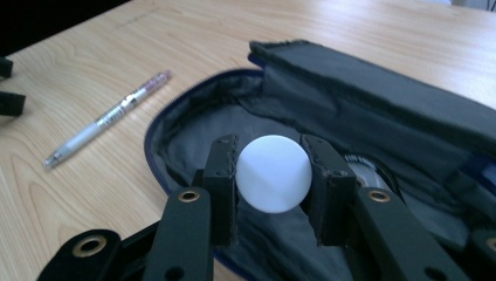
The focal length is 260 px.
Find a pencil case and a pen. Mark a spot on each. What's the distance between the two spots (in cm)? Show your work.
Pencil case: at (314, 91), depth ≈ 19.3 cm
Pen: at (149, 88), depth ≈ 26.4 cm
Difference in the image plane ≈ 15.4 cm
Depth difference = 26.4 − 19.3 = 7.1 cm
Total distance = √(difference in the image plane² + depth difference²) = √(15.4² + 7.1²) = 17.0 cm
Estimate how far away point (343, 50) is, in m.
0.284
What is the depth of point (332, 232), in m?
0.075
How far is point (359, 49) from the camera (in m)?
0.283
